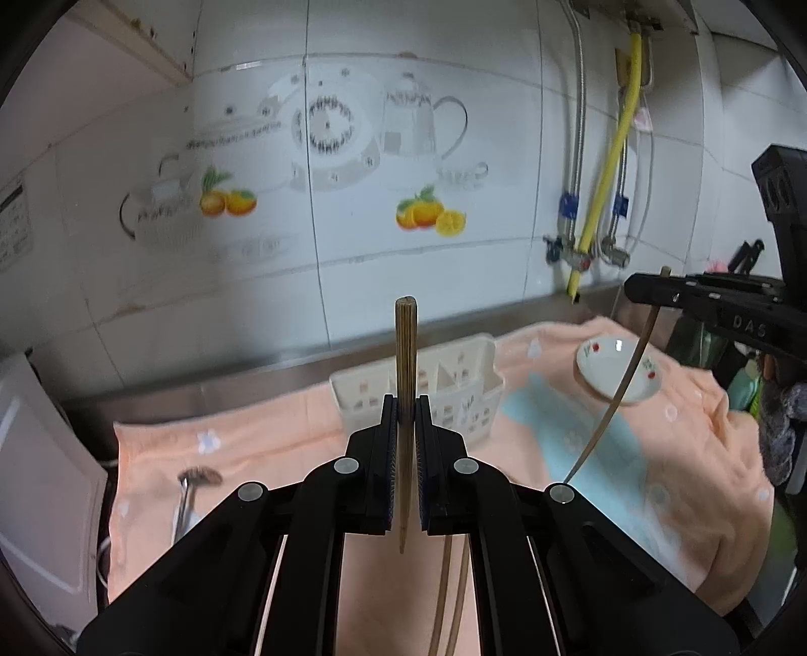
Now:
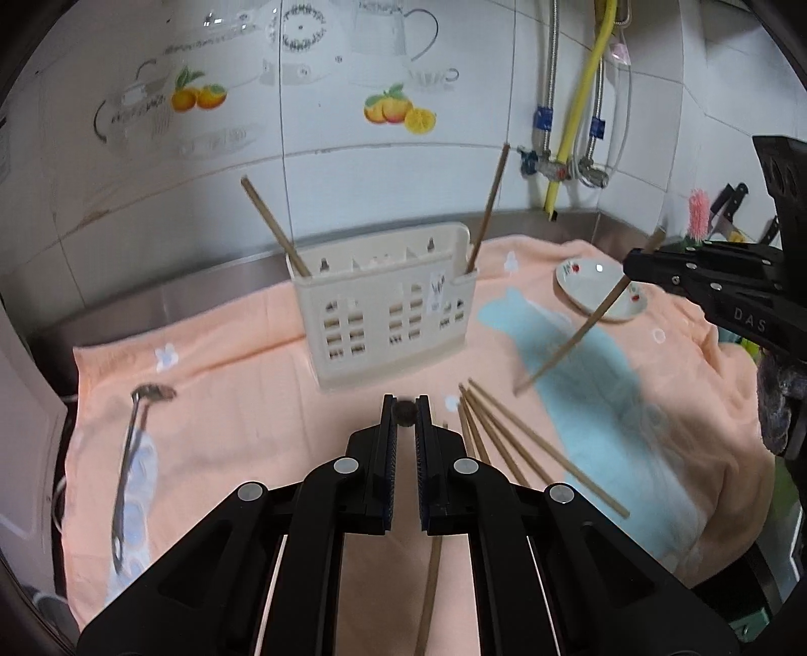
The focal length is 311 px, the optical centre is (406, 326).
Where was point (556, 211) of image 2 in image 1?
[578, 292]
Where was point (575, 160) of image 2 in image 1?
[598, 239]
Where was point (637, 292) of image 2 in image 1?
[653, 368]
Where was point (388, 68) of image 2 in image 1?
[419, 169]
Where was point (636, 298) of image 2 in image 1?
[652, 375]
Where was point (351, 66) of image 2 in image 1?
[381, 169]
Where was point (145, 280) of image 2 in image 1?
[184, 372]
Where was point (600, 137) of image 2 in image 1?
[623, 214]
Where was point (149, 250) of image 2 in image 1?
[187, 346]
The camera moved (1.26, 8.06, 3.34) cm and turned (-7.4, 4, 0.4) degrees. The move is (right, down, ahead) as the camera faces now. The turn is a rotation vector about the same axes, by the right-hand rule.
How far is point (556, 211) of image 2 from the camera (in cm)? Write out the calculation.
Match in image 1: (578, 292)
Lens distortion: too large to triangulate
Depth ≈ 51.9 cm
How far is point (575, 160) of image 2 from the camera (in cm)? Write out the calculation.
Match in image 1: (598, 239)
Lens distortion: too large to triangulate
Depth ≈ 45.0 cm
